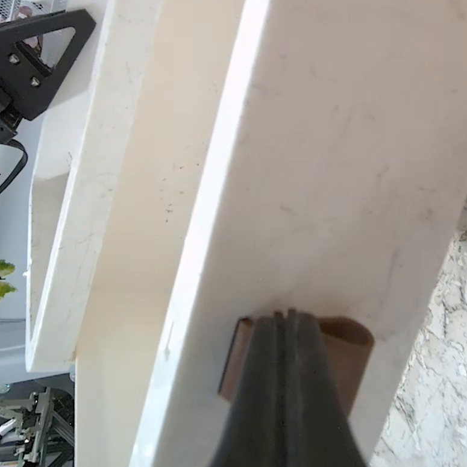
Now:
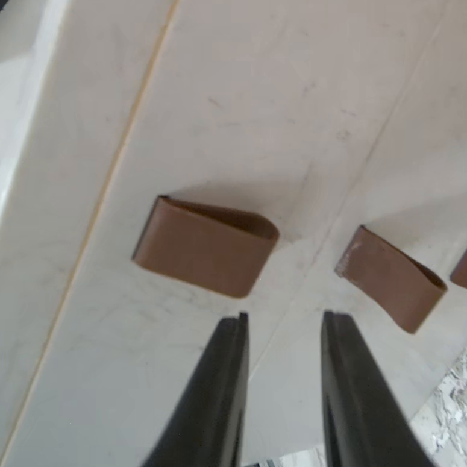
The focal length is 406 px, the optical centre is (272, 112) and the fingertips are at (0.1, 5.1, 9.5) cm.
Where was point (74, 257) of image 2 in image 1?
[115, 183]
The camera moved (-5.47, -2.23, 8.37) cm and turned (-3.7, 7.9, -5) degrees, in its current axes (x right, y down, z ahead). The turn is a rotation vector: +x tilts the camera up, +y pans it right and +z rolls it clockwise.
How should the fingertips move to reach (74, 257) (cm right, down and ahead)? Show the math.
In image 1: (115, 183)
Lens distortion: small
Without the rotation = (115, 183) rotated by (3.7, -7.9, 5) degrees = (43, 143)
Parallax in y = 143 - 257 = -114 px
Pixels from centre = 143 - 112 = 31 px
Depth = (focal length * move down - pixels from centre * move ahead) / parallax = (406 * (-2.23) - 31 * 8.37) / (-114) = (-905.38 - 259.47) / (-114) = -1164.85 / (-114) = 10.2 cm
Right of the camera: about -5.0 cm
Down from the camera: about 3.4 cm
From the fingertips = (right, down, depth) - fingertips = (-5.0, 3.4, 10.2) - (0.1, 5.1, 9.5) = (-5.1, -1.7, 0.7) cm
Between the fingers? no
